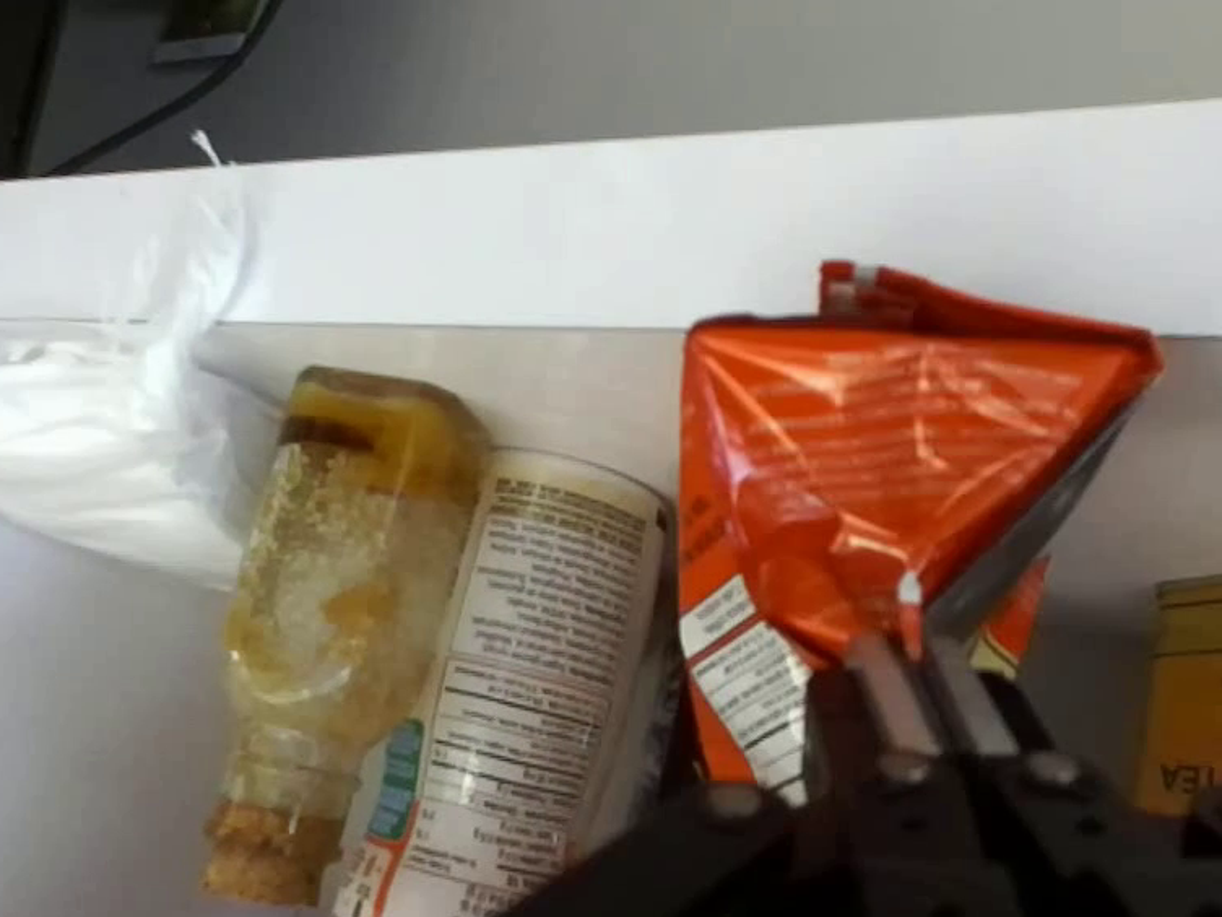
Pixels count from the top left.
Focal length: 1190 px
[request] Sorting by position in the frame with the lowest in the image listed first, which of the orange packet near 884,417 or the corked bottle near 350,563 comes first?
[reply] the corked bottle
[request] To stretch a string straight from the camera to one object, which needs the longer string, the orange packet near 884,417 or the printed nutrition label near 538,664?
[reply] the printed nutrition label
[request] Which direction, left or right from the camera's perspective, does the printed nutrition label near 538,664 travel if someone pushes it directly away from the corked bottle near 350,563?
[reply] right
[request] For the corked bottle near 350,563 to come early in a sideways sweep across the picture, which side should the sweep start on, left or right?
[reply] left
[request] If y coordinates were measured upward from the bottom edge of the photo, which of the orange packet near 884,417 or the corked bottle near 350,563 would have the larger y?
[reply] the orange packet
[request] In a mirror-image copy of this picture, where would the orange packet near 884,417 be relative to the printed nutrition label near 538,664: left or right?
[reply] left
